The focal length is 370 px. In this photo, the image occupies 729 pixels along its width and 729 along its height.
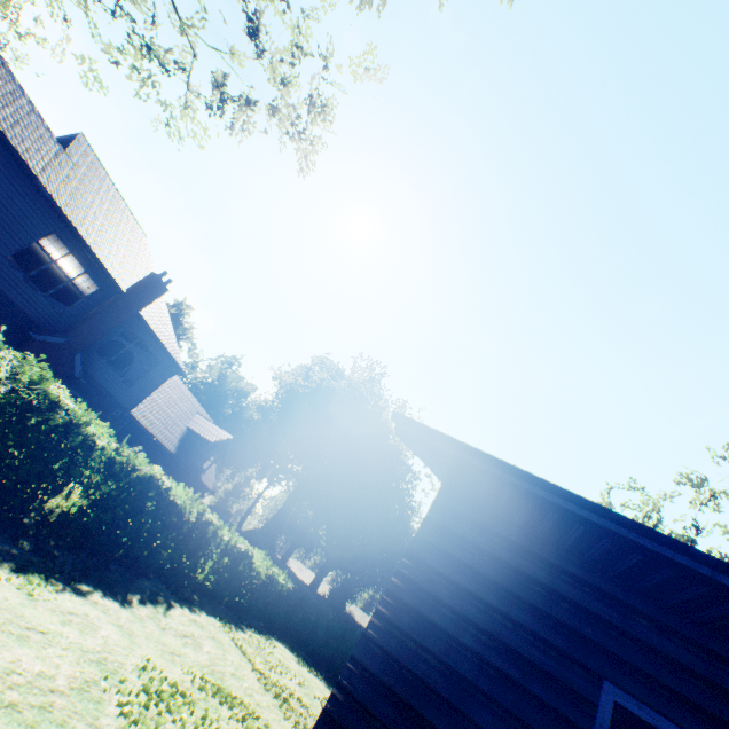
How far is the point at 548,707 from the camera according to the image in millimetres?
3318

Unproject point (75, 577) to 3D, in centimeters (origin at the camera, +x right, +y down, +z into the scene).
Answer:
(-609, 449, 769)

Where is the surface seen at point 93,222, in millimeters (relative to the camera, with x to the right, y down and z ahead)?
(-12123, -6306, 16380)

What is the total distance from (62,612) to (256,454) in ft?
164

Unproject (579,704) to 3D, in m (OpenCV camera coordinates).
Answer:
(1.94, 3.07, 3.31)

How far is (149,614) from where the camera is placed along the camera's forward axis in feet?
29.9

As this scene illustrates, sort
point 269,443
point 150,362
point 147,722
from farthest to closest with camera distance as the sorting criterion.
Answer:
point 269,443 → point 150,362 → point 147,722

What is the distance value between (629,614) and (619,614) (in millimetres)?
96

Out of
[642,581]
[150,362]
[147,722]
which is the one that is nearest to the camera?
[642,581]

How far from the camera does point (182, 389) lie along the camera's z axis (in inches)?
1080

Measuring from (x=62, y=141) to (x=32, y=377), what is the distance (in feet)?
57.4

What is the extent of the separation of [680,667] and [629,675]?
1.52 feet

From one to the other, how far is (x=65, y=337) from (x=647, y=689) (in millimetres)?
19793

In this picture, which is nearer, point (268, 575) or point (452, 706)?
point (452, 706)

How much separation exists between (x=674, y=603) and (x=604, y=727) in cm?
131

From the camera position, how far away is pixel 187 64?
9764 millimetres

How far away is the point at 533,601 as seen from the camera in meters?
3.85

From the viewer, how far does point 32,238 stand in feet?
46.2

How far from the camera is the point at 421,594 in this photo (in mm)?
4025

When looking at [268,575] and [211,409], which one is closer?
[268,575]

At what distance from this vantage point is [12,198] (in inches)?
521

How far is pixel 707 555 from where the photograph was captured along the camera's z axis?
282cm
